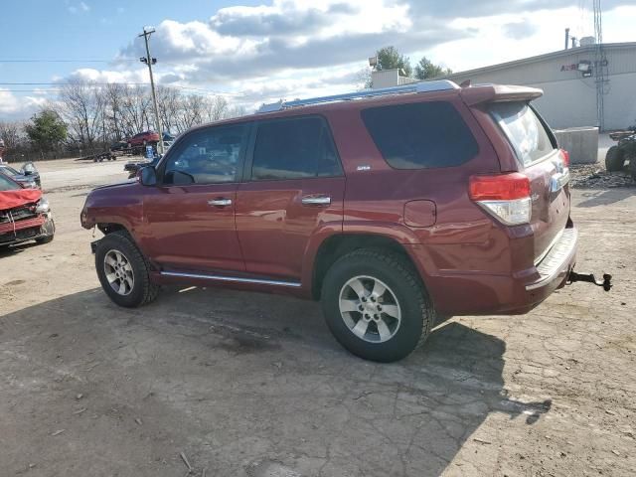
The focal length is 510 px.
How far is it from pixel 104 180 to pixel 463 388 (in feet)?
84.0

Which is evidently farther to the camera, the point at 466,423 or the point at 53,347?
the point at 53,347

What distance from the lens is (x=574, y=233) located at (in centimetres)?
430

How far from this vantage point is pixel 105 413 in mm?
3482

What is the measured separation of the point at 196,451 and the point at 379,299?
5.24 ft

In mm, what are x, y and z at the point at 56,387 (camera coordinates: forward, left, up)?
(3941, 2014, -1142)

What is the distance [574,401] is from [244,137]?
3203 millimetres

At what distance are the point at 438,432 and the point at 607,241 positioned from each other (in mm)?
4907

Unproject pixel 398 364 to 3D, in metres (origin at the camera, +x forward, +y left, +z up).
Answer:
(3.84, -0.61, -0.94)

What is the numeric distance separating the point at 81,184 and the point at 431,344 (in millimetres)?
24348

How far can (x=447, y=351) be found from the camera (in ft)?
13.2

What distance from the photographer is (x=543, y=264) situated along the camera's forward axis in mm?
3475

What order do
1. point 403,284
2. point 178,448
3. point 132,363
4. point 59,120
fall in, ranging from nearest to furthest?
point 178,448
point 403,284
point 132,363
point 59,120

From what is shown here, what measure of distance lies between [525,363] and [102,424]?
9.71 ft

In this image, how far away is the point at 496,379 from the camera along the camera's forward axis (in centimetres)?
354

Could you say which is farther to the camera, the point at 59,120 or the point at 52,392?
the point at 59,120

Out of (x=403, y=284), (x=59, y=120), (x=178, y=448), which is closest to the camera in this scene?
(x=178, y=448)

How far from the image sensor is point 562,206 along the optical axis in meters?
4.04

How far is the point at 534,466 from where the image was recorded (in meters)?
2.67

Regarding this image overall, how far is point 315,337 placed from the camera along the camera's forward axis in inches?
176

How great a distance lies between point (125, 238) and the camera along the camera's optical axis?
5457 millimetres

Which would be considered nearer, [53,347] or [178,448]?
[178,448]

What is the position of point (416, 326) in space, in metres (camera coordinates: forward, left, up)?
(3.60, -0.70, -0.62)
